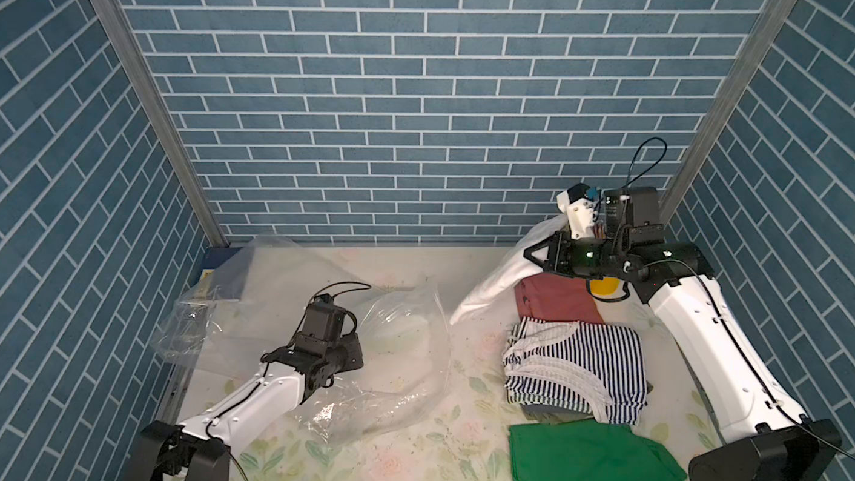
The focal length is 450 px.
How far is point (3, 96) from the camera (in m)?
0.607
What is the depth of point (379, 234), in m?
1.248
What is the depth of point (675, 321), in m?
0.520
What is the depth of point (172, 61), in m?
0.879
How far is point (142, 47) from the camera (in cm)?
86.2
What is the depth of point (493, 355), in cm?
101.9
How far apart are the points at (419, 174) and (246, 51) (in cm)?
44.5
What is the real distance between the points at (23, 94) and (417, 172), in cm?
72.0
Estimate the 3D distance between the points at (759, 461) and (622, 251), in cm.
27.0
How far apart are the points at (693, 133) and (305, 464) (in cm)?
110.2
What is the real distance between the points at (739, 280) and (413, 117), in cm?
75.9
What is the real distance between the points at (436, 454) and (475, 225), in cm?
61.7
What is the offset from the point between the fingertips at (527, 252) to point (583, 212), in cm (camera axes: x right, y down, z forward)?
6.7, -5.7, -8.1
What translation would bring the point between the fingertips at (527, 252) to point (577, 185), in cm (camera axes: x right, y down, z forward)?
6.0, -9.9, -7.7
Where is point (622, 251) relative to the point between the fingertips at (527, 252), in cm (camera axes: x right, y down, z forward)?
7.3, 1.4, -20.1
